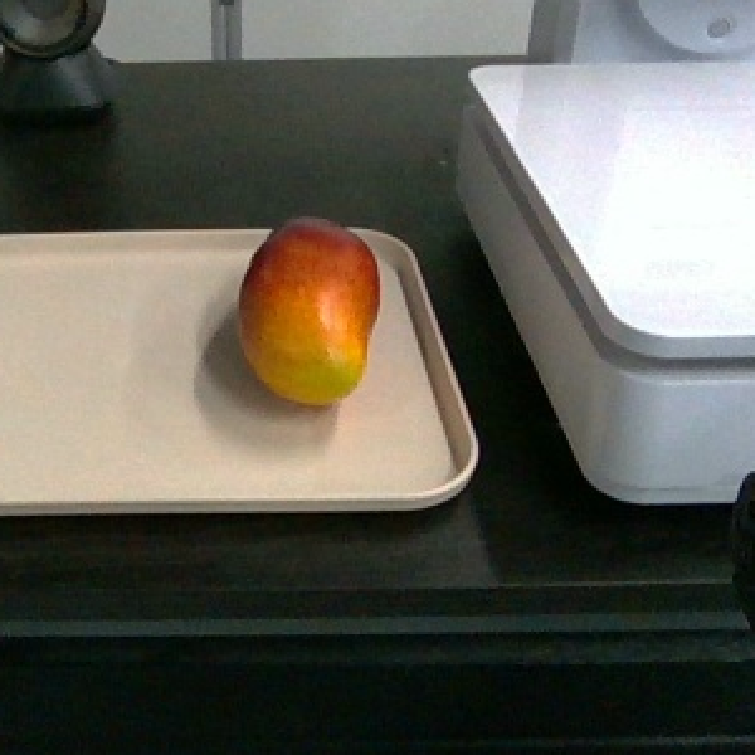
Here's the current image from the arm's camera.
Q1. Would the mango go between two walls 10 cm apart?
A1. yes

Q2. Estimate the distance between the camera and the mango. (Unit: cm)
A2. approximately 42.8 cm

